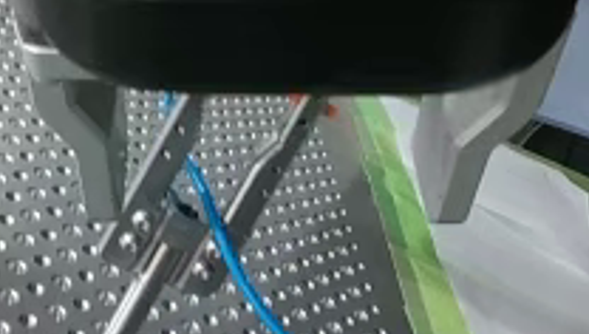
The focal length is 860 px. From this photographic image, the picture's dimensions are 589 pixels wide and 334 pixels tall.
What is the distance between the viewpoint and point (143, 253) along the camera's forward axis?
0.206 metres

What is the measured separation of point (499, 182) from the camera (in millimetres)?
801

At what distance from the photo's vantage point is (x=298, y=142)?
0.642ft

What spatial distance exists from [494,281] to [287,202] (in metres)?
0.164

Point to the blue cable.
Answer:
[270,315]

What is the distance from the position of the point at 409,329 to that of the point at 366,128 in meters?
0.277

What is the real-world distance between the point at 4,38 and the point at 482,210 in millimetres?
399

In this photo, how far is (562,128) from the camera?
3.316 feet

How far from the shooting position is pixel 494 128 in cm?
15.4

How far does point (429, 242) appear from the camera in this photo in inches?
23.09

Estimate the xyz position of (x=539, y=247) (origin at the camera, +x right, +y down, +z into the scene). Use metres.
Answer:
(0.201, 0.066, 0.736)

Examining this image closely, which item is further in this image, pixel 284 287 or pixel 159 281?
pixel 284 287

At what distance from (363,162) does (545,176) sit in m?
0.320

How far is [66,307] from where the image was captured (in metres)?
0.344

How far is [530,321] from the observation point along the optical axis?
577mm

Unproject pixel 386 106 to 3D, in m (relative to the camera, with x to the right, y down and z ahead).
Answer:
(0.085, -0.057, 0.810)

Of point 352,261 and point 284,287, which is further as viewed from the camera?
point 352,261
